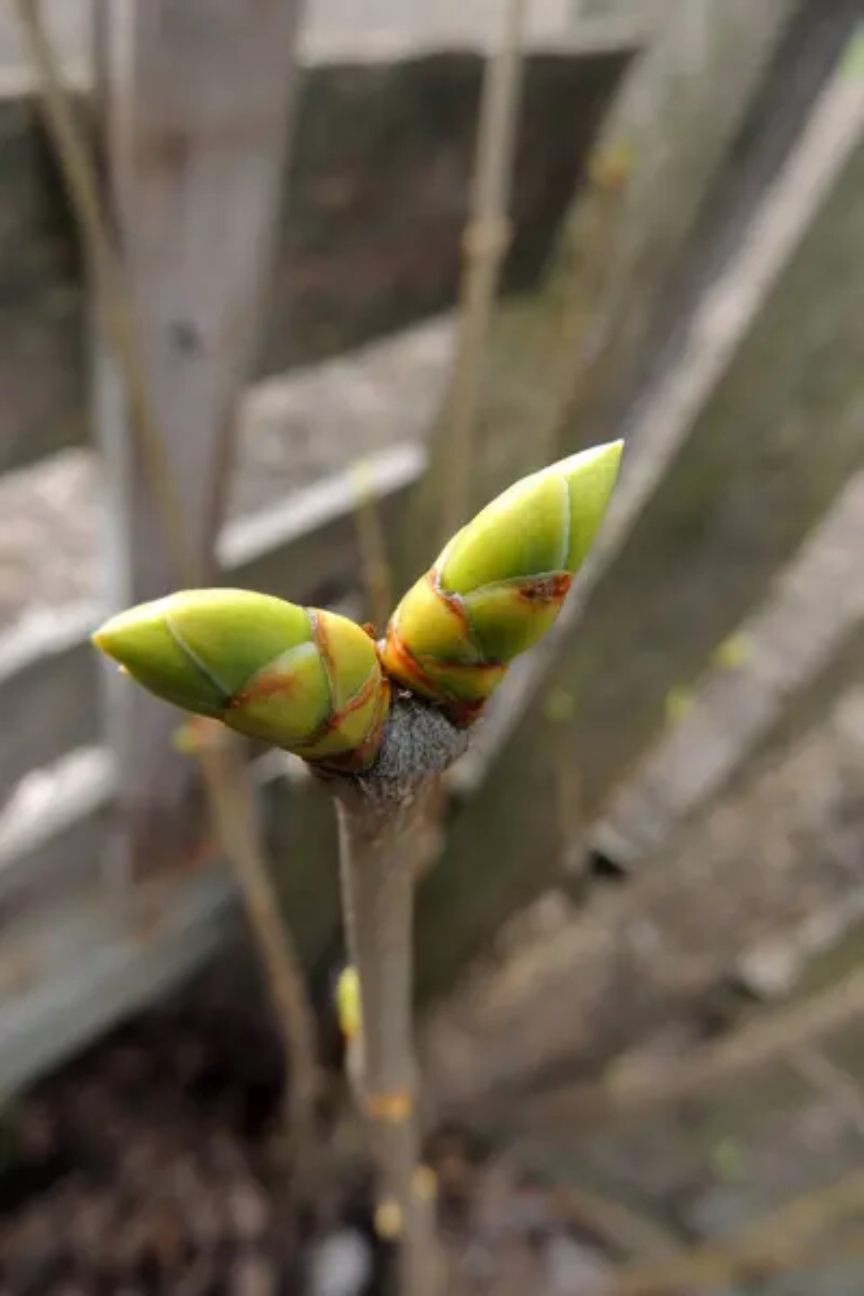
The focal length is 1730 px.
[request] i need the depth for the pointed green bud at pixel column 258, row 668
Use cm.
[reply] around 7.7 centimeters
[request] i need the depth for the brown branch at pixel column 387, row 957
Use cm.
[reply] around 11.5 centimeters
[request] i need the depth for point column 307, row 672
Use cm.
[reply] around 7.8 centimeters
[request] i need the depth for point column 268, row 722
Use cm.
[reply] around 7.9 centimeters
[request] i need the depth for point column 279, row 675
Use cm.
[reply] around 7.8 centimeters
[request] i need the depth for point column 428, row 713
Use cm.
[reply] around 8.7 centimeters
